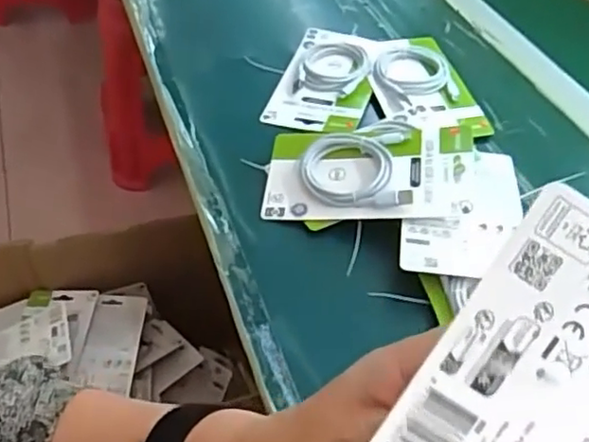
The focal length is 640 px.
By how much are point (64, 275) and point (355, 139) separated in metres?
0.536

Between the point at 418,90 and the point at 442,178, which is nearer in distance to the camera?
the point at 442,178

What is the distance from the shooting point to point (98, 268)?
3.002ft

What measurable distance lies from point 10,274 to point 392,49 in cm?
60.3

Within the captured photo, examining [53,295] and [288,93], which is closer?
[288,93]

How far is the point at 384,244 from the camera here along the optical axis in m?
0.517

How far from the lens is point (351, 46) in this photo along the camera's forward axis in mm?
714

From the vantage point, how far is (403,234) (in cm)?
51.7

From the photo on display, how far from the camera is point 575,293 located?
0.186 metres

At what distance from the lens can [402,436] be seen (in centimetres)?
19.2

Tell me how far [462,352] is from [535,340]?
0.86 inches

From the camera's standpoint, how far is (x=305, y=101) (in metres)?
0.675

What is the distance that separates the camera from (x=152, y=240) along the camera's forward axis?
894 mm

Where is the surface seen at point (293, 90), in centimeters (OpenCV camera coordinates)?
(-0.2, -14.0, 68.0)

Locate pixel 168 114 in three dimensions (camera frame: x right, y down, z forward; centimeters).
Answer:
(-12.6, -10.7, 63.4)

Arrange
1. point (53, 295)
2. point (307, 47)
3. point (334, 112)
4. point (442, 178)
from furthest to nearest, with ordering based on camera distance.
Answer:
point (53, 295) > point (307, 47) > point (334, 112) > point (442, 178)

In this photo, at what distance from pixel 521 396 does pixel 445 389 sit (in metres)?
0.023

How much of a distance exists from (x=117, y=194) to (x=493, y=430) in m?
2.128

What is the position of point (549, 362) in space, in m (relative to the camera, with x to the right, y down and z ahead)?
(0.076, 0.042, 0.189)

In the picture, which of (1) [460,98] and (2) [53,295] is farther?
(2) [53,295]

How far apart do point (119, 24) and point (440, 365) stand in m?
1.433

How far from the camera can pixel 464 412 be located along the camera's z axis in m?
0.192

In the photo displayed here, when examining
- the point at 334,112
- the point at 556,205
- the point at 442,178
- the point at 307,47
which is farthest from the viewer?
the point at 307,47
